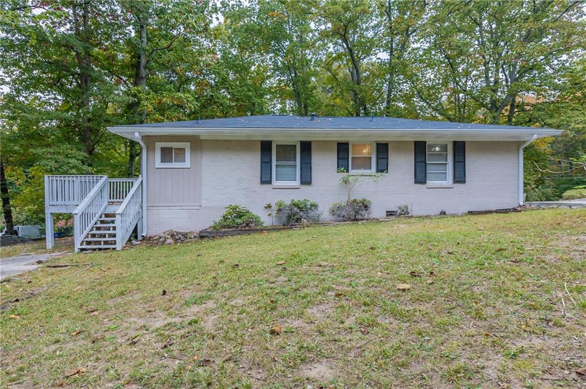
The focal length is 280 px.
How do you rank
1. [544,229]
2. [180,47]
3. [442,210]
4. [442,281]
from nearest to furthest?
1. [442,281]
2. [544,229]
3. [442,210]
4. [180,47]

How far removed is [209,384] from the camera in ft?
5.99

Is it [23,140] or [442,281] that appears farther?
[23,140]

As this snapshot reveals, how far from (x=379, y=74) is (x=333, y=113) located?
338 centimetres

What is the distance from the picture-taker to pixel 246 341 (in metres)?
2.24

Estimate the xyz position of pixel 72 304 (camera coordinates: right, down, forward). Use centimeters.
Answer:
(-260, 131, 335)

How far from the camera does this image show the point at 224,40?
53.9ft

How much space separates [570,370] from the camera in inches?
68.0

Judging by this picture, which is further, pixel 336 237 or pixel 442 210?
pixel 442 210

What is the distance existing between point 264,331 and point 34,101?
1467 centimetres

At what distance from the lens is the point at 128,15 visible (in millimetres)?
12289

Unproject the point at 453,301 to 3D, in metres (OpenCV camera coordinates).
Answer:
(1.49, 0.99, 2.62)

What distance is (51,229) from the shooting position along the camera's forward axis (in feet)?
26.3

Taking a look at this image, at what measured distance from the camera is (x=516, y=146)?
30.3 feet

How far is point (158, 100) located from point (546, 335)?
13349mm

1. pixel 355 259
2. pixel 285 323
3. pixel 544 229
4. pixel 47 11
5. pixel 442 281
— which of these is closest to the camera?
pixel 285 323

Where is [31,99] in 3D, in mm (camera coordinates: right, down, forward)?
(-10664, -3901, 11539)

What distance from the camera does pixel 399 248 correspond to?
4.43 m

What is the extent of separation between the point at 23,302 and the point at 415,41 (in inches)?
759

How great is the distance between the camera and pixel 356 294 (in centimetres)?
288

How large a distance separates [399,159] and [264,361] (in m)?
8.46

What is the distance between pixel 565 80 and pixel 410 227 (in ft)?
44.9

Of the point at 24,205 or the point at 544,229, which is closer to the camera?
the point at 544,229
